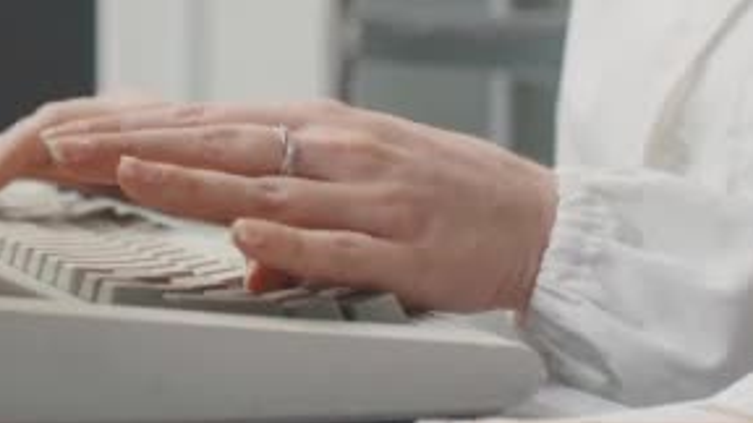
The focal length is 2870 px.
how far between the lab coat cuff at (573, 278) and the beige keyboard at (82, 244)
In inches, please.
6.2

